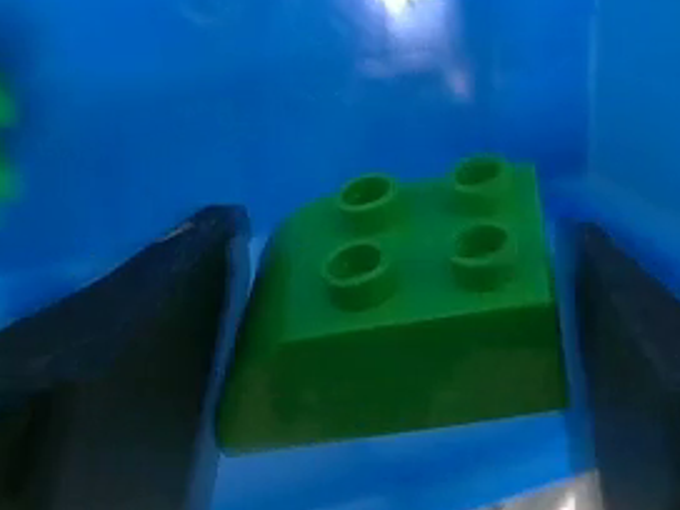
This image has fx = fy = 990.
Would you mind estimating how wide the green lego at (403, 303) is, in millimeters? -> The span of the green lego at (403, 303) from edge to edge is 39 mm.
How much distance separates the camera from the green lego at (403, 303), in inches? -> Seen from the camera, the green lego at (403, 303) lies at a depth of 4.7 in.
